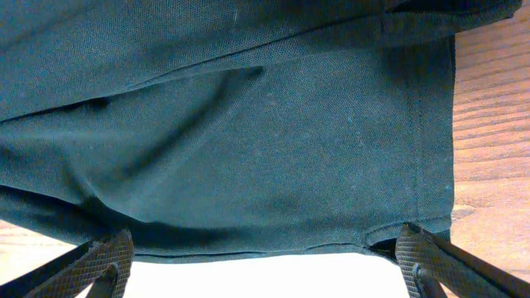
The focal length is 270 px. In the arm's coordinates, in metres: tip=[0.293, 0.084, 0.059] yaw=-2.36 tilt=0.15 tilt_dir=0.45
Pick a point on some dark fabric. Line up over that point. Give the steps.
Dark fabric: pixel (227, 125)
Spot straight below the gripper: (280, 162)
Error right in the image ≈ -0.031 m
Error up in the image ≈ 0.023 m
Image right, in the arm's axes = (cos(yaw), sin(yaw)) = (cos(-2.36), sin(-2.36)) = (-0.710, -0.704)
Image up, in the arm's axes = (-sin(yaw), cos(yaw)) = (0.704, -0.710)
Move = error right · image right + error up · image up = -0.031 · (-0.710, -0.704) + 0.023 · (0.704, -0.710) = (0.038, 0.005) m
Goal = tip + move = (0.293, 0.084) + (0.038, 0.005) = (0.331, 0.089) m
Length of the move = √(0.038² + 0.005²) = 0.038 m
Lined up already (within 0.02 m)? 0.038 ≥ 0.02, so no
